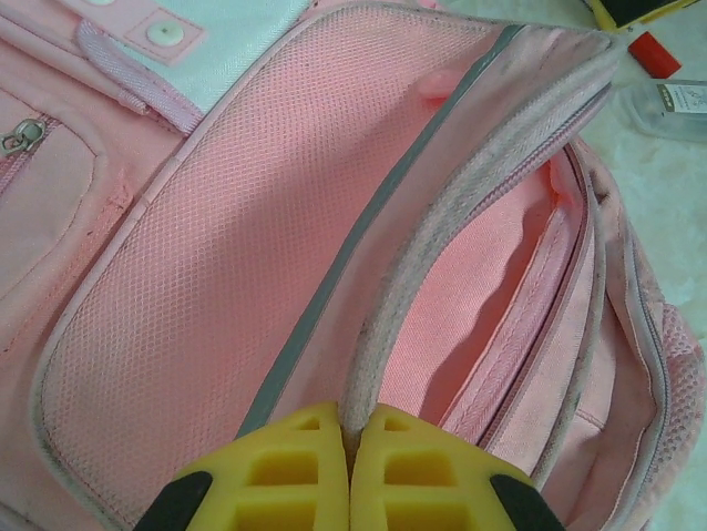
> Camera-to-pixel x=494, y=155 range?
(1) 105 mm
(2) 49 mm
(1)
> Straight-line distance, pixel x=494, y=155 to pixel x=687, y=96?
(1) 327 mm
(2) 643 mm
(1)
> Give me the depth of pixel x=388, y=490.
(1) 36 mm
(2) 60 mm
(2)
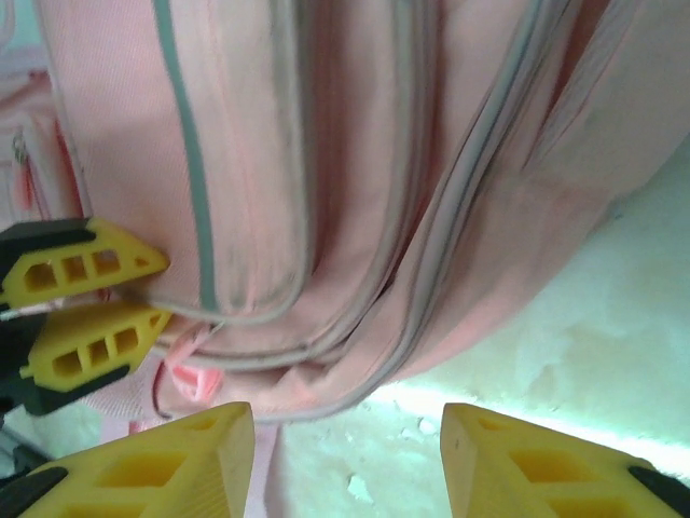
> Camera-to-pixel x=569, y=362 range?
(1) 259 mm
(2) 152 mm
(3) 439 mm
(2)
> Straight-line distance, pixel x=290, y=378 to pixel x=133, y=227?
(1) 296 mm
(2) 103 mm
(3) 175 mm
(2)
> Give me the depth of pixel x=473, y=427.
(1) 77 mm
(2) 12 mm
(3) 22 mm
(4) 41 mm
(1)
